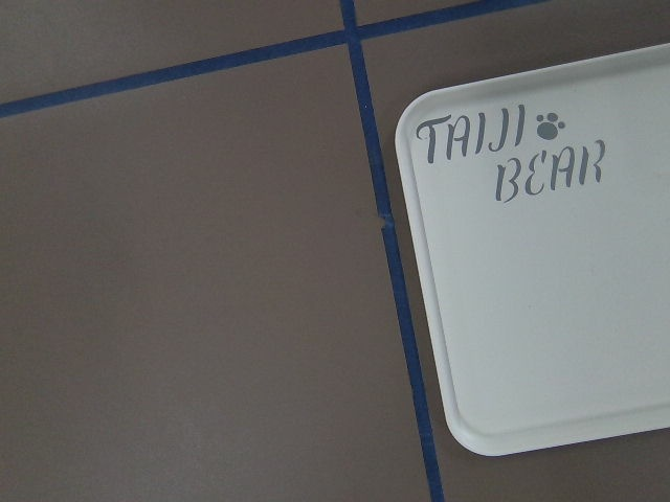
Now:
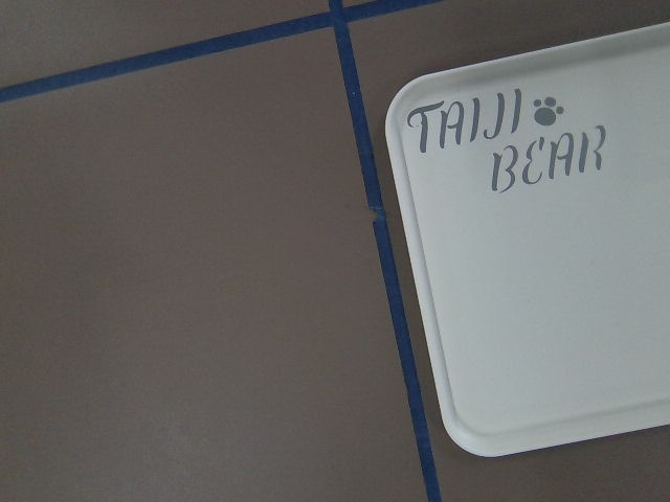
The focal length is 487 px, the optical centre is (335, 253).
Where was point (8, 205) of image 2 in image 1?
[37, 207]
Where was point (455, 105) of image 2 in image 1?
[462, 119]
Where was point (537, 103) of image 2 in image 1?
[540, 118]
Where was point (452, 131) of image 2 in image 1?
[459, 143]
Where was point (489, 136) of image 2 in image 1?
[494, 149]
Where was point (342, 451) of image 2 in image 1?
[349, 448]
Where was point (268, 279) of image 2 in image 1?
[281, 282]
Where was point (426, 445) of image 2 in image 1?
[430, 444]
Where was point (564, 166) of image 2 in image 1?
[565, 178]
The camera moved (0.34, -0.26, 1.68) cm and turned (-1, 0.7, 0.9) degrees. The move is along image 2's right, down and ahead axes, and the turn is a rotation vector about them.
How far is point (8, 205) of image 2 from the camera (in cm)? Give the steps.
In image 1: (37, 207)
Lens distortion: small
With the camera's turn undone = (37, 207) rotated by (1, -0.7, -0.9) degrees = (27, 203)
Shift in x = 27 - 8 = 19 px
Pixels from centre = 27 - 335 = -308 px
Depth = (focal length * move right - pixels from centre * move ahead) / shift = (487 * 0.34 - (-308) * 1.68) / 19 = (165.58 - (-517.44)) / 19 = 683.02 / 19 = 35.9 cm
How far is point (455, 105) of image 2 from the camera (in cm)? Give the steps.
In image 1: (462, 119)
Lens distortion: small
With the camera's turn undone = (462, 119) rotated by (1, -0.7, -0.9) degrees = (454, 108)
Shift in y = 108 - 105 = 3 px, too small to triangulate
Depth by eye ~ 33.2 cm
